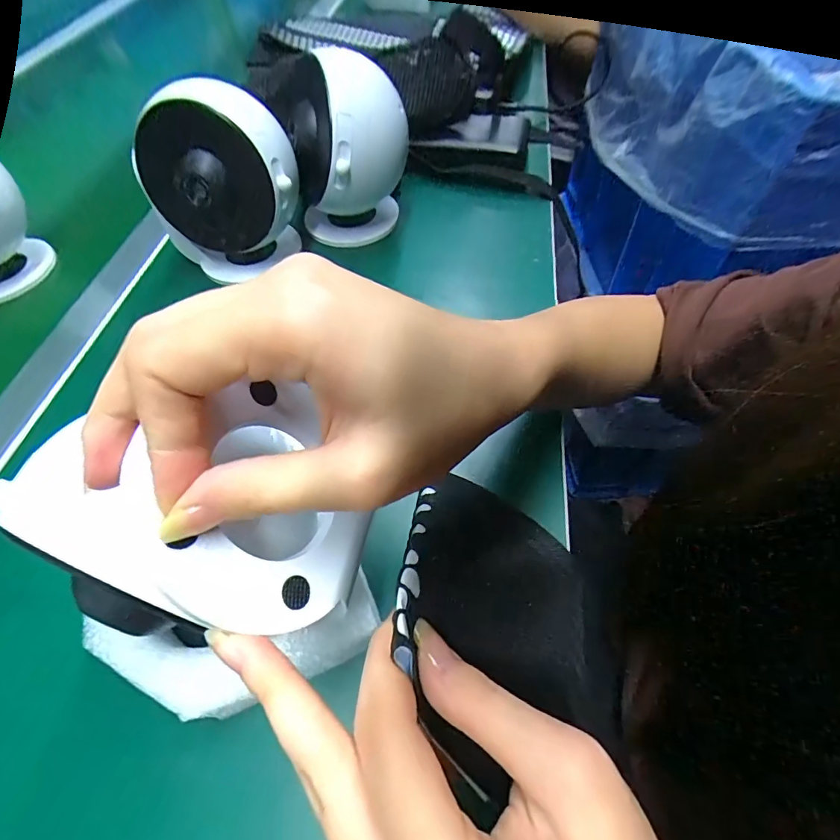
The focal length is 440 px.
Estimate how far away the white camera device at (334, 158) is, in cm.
34.9
